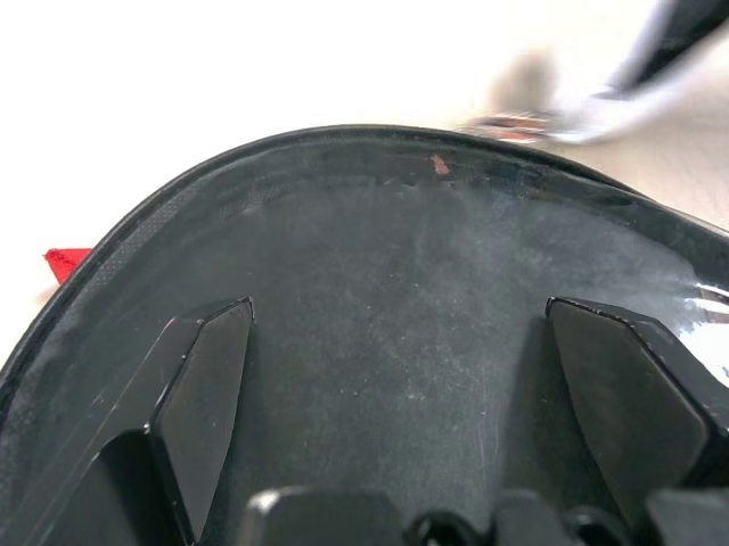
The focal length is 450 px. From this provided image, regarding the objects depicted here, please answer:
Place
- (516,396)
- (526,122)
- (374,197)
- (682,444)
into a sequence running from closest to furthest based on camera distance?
(682,444), (516,396), (374,197), (526,122)

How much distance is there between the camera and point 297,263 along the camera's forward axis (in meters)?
0.12

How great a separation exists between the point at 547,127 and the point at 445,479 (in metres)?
0.14

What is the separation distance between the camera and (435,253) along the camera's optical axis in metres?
0.12

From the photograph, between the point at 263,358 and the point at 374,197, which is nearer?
the point at 263,358

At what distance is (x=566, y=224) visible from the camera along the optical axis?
12.5 centimetres

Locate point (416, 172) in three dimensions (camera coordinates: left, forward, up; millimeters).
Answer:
(-16, 138, 32)

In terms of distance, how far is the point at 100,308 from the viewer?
10.6 centimetres

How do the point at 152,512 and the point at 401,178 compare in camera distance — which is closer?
the point at 152,512

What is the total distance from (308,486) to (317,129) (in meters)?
0.10

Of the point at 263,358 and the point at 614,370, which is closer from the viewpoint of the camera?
the point at 614,370

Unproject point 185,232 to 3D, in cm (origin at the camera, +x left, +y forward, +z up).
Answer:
(4.8, 12.1, 1.2)

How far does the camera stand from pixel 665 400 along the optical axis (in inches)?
2.53

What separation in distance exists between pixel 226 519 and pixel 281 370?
0.03 meters

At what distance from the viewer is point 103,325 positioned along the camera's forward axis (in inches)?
4.09

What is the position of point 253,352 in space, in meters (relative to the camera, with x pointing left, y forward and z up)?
(0.025, 0.104, -0.018)

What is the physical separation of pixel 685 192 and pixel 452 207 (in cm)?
8.8

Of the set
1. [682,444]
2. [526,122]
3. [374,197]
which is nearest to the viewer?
[682,444]

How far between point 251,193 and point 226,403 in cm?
6.6

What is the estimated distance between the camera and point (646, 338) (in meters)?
0.07

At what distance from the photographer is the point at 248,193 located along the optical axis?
0.427 feet

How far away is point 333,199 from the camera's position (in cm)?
13.3
